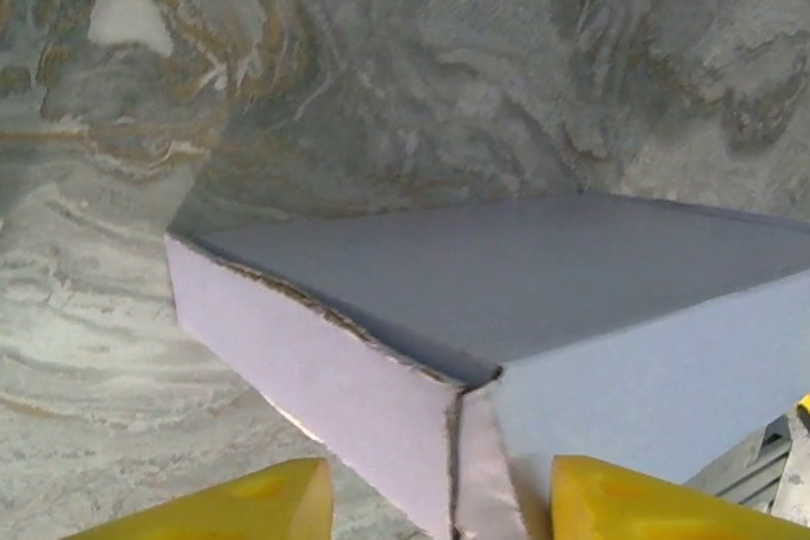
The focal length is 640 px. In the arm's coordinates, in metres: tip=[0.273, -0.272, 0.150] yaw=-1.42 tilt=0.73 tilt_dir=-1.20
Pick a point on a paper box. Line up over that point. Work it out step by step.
Paper box: at (461, 345)
Where the gripper would land: (146, 270)
Offset right in the image ≈ 0.015 m
Offset up in the image ≈ 0.015 m (measured in the arm's xy plane; from this camera angle, the point appears below the landing spot)
Image right, in the arm's axes = (cos(yaw), sin(yaw)) = (cos(-1.42), sin(-1.42)) = (0.150, -0.989)
Image up, in the arm's axes = (-sin(yaw), cos(yaw)) = (0.989, 0.150)
Move = offset right * image right + offset up * image up = 0.015 * (0.150, -0.989) + 0.015 * (0.989, 0.150) = (0.017, -0.013) m
Target = tip + move = (0.273, -0.272) + (0.017, -0.013) = (0.290, -0.285) m
Length of the move = sqrt(0.017^2 + (-0.013)^2) = 0.021 m
Lined up already (within 0.02 m)? 0.021 >= 0.02, so no
